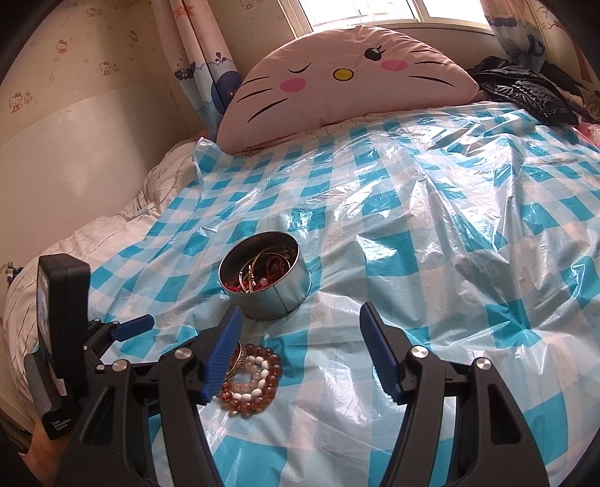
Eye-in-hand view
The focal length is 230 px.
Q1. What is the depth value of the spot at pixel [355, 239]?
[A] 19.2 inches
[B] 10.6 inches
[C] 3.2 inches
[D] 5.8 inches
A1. B

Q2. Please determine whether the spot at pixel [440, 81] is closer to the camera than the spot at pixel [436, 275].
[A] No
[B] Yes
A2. A

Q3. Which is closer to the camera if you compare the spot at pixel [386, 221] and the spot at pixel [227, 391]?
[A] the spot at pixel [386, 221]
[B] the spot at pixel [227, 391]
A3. B

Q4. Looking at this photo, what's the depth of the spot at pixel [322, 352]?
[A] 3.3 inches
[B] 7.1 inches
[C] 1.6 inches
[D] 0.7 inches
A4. B

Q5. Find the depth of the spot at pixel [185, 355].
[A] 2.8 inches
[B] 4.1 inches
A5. A

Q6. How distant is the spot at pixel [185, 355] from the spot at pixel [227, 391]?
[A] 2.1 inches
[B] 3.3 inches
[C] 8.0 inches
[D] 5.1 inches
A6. D

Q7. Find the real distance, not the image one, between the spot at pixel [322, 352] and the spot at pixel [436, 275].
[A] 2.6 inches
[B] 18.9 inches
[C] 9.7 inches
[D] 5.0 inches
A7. D

